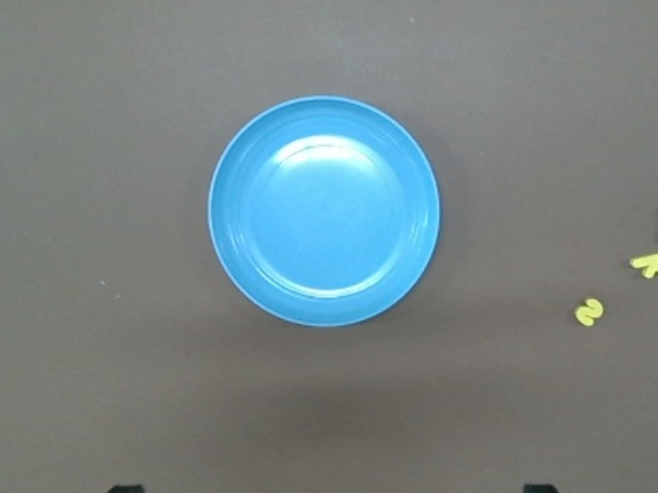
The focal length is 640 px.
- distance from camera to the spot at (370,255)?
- 565 mm, roughly.
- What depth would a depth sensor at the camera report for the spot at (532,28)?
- 541 mm, roughly.
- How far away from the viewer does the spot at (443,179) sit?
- Roughly 560 mm from the viewpoint.
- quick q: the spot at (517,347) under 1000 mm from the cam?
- Yes.
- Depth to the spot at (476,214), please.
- About 562 mm from the camera.
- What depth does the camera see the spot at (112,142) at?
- Estimated at 574 mm.
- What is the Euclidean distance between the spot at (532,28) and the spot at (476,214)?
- Looks like 167 mm.
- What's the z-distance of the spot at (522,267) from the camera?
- I'd say 565 mm.
